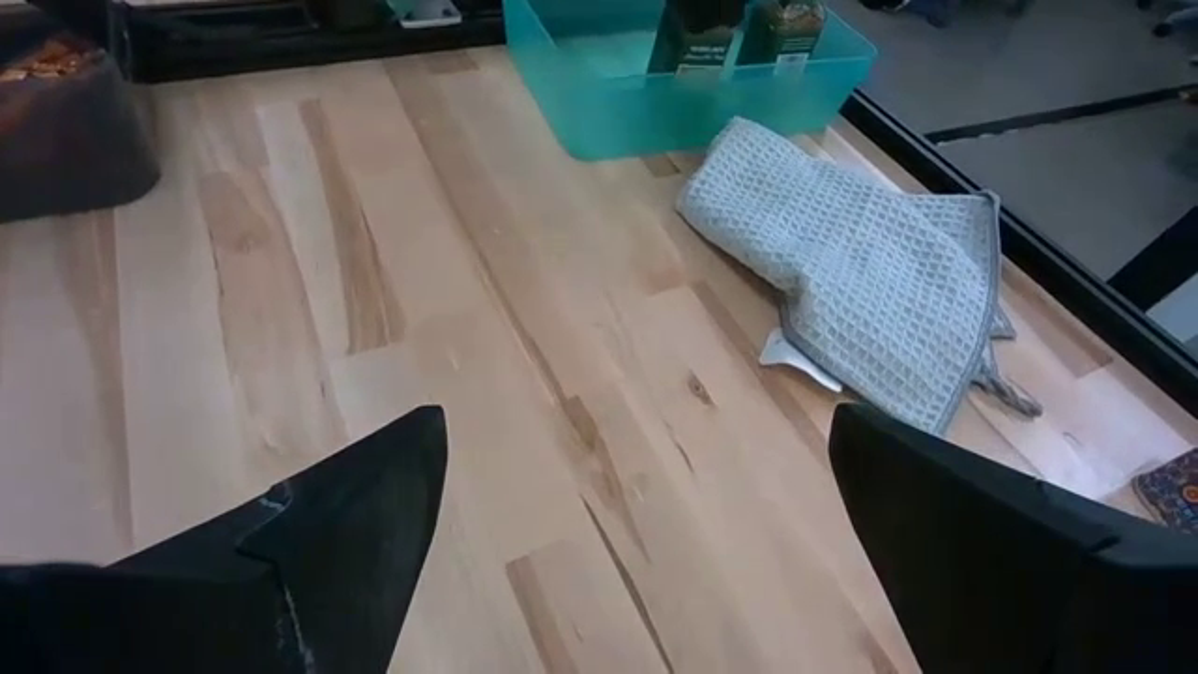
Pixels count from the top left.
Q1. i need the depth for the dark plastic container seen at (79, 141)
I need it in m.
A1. It's 0.321 m away.

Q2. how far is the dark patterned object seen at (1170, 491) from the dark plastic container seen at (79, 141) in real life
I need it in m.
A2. They're about 0.600 m apart.

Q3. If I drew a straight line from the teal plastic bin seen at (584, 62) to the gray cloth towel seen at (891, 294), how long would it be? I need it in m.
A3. Close to 0.328 m.

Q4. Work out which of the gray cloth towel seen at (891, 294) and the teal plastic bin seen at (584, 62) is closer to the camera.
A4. The closer one is the gray cloth towel.

